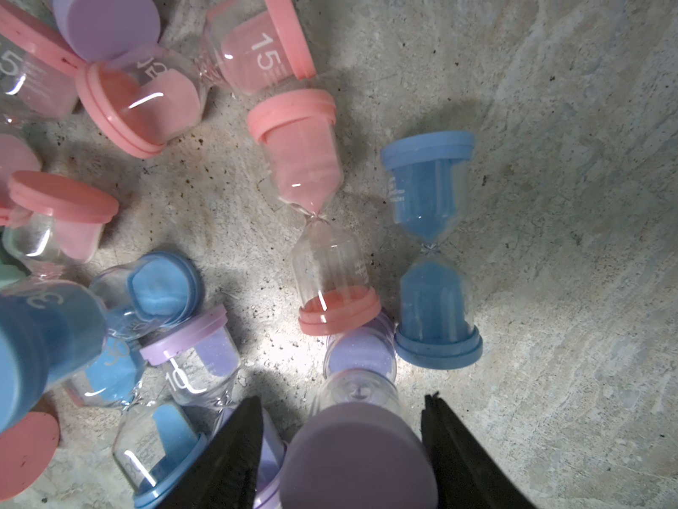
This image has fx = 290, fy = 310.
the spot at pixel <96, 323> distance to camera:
11.2 centimetres
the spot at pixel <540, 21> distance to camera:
15.2 centimetres
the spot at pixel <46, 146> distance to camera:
17.0 centimetres
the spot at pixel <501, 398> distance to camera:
18.1 centimetres
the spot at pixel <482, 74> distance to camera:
15.6 centimetres
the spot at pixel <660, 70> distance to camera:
15.3 centimetres
